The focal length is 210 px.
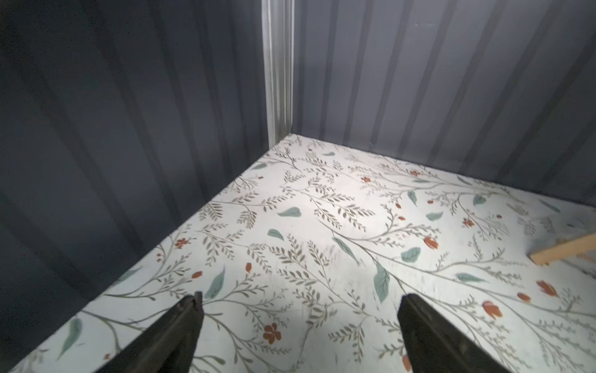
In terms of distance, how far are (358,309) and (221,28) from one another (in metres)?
0.368

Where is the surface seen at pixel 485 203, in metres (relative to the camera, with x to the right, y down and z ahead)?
(0.277, 0.024, 0.306)

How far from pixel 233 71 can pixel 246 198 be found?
197mm

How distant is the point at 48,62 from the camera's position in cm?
16.1

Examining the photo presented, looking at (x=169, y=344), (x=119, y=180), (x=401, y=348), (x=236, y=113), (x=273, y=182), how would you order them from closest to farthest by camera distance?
1. (x=169, y=344)
2. (x=401, y=348)
3. (x=119, y=180)
4. (x=273, y=182)
5. (x=236, y=113)

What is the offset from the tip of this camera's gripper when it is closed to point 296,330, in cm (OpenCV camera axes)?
(-0.1, 6.2, 8.0)

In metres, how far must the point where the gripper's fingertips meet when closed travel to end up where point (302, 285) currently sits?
0.117

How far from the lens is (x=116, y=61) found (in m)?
0.198

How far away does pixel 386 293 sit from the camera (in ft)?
0.661

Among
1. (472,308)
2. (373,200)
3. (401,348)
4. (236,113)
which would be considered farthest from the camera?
(236,113)

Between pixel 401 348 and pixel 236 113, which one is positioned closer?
pixel 401 348

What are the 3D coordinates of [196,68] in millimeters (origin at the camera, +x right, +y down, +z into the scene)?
(-133, -146, 277)

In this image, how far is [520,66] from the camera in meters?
0.296

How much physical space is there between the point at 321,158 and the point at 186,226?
244mm

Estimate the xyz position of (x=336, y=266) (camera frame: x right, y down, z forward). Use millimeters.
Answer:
(41, 80, 221)

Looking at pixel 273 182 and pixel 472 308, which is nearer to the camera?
pixel 472 308

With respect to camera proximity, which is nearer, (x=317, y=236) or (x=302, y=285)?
(x=302, y=285)

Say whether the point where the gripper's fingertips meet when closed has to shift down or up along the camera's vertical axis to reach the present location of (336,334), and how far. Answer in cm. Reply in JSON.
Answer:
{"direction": "down", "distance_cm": 6.5}

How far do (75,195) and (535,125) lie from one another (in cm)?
59.4

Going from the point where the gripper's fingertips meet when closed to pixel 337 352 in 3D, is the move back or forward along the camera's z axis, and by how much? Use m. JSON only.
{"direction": "forward", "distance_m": 0.070}

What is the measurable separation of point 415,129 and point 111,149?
1.492ft

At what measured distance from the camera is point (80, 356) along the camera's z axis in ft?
0.518

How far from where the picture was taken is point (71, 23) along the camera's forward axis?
0.166 m

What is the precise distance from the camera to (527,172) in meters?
0.353

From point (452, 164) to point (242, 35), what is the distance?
43.0 cm

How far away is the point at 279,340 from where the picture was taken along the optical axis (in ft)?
0.557

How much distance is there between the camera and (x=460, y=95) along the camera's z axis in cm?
34.0
